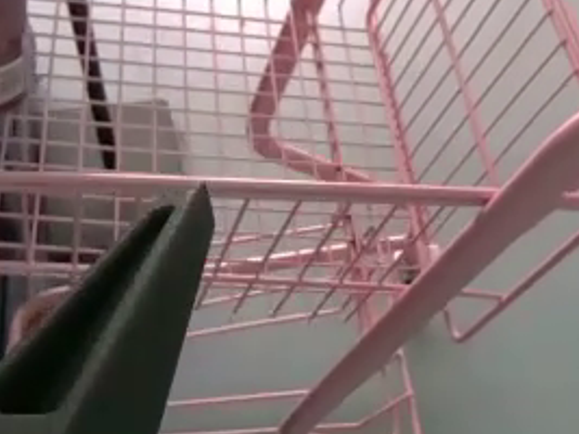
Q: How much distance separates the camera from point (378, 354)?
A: 0.499 m.
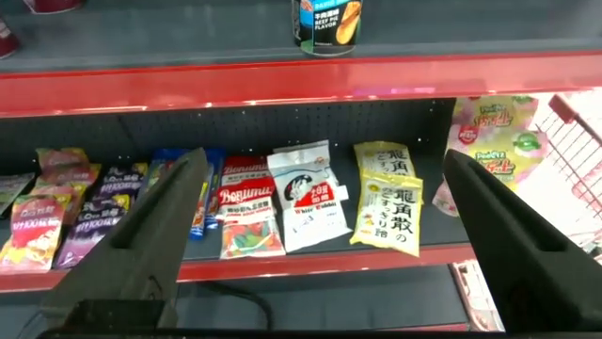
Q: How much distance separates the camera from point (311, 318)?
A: 0.910 m.
